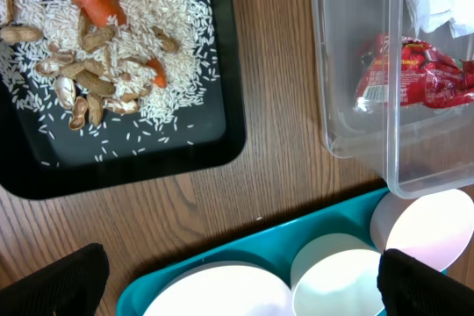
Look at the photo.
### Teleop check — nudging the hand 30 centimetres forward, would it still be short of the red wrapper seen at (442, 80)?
No.

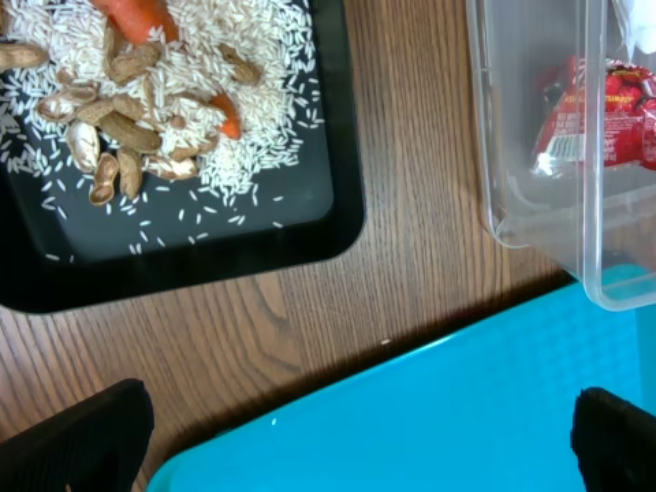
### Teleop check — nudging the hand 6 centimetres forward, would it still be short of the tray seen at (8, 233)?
Yes.

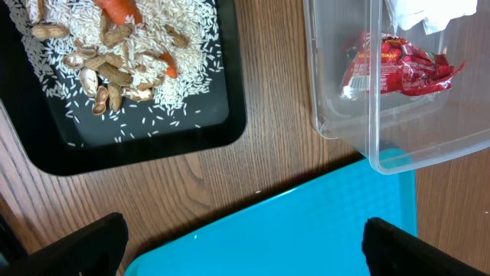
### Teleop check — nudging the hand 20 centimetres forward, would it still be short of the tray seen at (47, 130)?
No.

